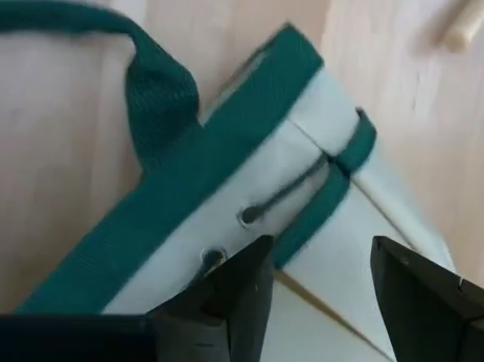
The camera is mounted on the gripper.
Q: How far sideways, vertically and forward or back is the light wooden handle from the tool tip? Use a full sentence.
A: Using the gripper's own axes, the move from the fingertips to the light wooden handle is 10.2 centimetres right, 7.8 centimetres up and 14.8 centimetres forward.
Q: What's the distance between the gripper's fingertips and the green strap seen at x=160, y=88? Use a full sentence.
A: The gap from the gripper tips to the green strap seen at x=160, y=88 is around 9.5 centimetres.
